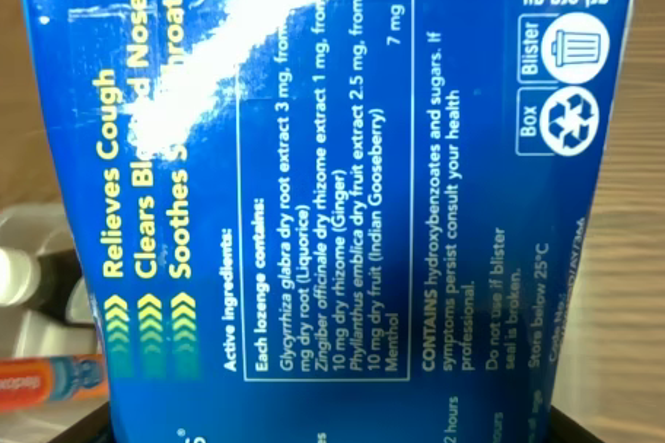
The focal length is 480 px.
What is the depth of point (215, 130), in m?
0.063
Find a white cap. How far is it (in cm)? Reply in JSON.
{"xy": [3, 270], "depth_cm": 25.2}
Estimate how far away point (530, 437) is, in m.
0.069
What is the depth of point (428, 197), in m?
0.064
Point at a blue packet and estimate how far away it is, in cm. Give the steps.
Location: (327, 139)
Endpoints: (76, 243), (582, 243)
Apparent size = 582 - 76 = 506 px
Real size ≈ 7.1 cm
Depth = focal length × real size / apparent size = 480 × 7.1 / 506 = 6.7 cm
